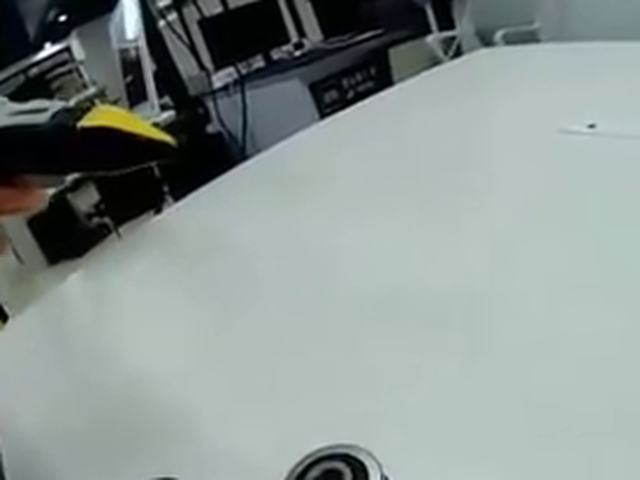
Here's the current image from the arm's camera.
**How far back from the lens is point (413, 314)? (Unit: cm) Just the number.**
27.8

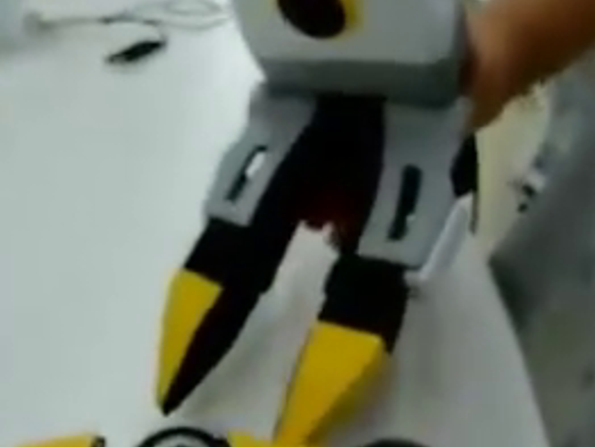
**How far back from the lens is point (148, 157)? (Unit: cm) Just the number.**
33.0

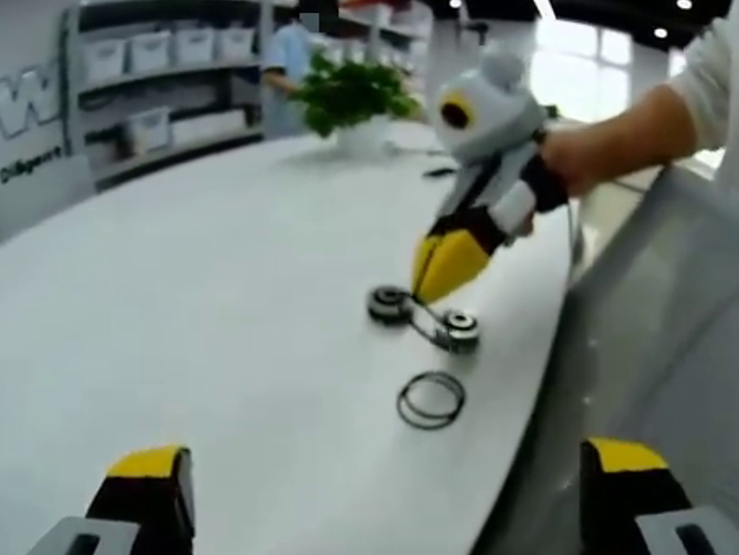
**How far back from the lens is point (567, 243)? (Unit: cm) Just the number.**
46.9

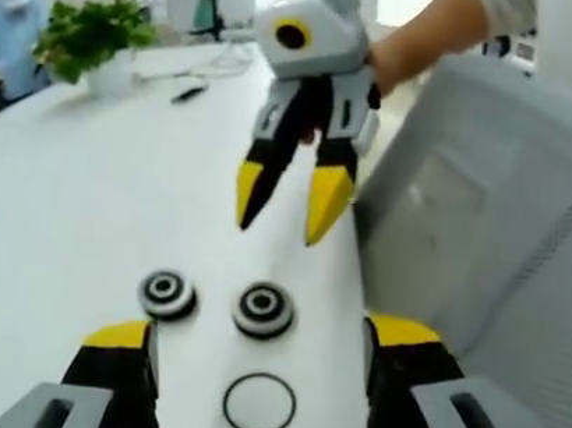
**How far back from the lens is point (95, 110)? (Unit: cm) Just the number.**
58.3

